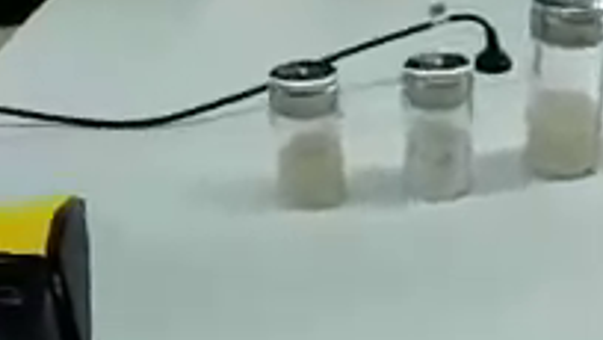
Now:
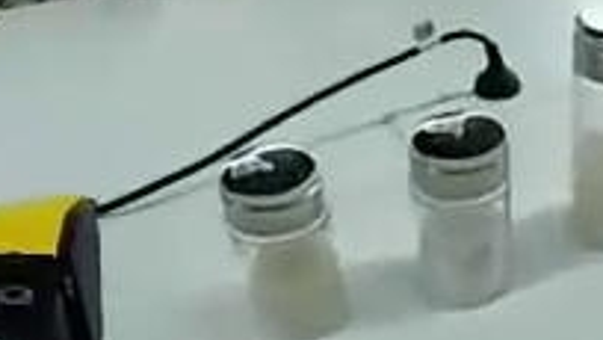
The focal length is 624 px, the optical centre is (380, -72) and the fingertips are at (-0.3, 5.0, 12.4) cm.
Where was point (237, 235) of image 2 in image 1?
[274, 116]
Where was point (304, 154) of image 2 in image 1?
[328, 65]
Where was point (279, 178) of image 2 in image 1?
[308, 77]
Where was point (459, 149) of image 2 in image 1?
[436, 71]
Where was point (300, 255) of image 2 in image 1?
[317, 144]
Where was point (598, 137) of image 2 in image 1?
[551, 95]
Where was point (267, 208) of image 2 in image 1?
[299, 95]
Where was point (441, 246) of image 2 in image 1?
[418, 150]
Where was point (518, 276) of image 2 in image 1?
[479, 186]
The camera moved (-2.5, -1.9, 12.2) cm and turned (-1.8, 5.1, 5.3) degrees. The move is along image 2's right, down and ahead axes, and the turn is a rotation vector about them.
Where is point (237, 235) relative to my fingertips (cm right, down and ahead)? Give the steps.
Match in image 1: (274, 116)
Lens distortion: too large to triangulate
Depth: about 23.1 cm
Right of the camera: about -5.9 cm
Down from the camera: about 12.7 cm
Offset = (right, down, depth) - fingertips = (-5.9, 12.7, 23.1) - (-0.3, 5.0, 12.4) = (-5.6, 7.7, 10.7) cm
Between the fingers? no
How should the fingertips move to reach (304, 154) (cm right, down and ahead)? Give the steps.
Match in image 1: (328, 65)
Lens distortion: too large to triangulate
Depth: about 25.3 cm
Right of the camera: about -3.2 cm
Down from the camera: about 9.7 cm
Offset = (right, down, depth) - fingertips = (-3.2, 9.7, 25.3) - (-0.3, 5.0, 12.4) = (-2.9, 4.7, 12.9) cm
Between the fingers? no
